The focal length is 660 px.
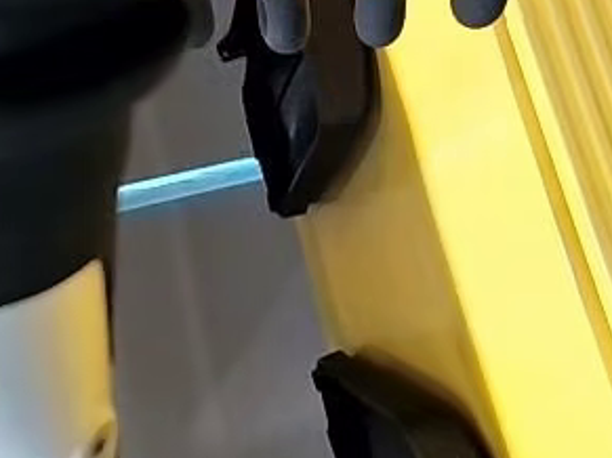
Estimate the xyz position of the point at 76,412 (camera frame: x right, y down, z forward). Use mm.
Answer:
(-27, 21, 83)

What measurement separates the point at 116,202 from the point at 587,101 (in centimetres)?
14.7

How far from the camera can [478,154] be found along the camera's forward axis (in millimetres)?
218

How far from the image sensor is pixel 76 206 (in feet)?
0.216

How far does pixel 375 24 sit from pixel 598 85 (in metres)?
0.066

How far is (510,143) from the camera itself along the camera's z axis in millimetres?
196

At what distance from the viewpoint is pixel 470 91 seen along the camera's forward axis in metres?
0.212

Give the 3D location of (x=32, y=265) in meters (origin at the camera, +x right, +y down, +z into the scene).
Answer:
(-0.027, 0.003, 0.068)

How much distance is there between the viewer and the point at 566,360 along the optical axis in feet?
0.655

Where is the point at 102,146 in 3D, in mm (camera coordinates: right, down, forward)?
(-19, -8, 63)

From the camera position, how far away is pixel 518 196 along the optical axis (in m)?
0.199

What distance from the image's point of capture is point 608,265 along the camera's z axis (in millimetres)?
175

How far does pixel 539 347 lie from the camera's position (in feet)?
0.698

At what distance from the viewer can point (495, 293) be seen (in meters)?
0.234
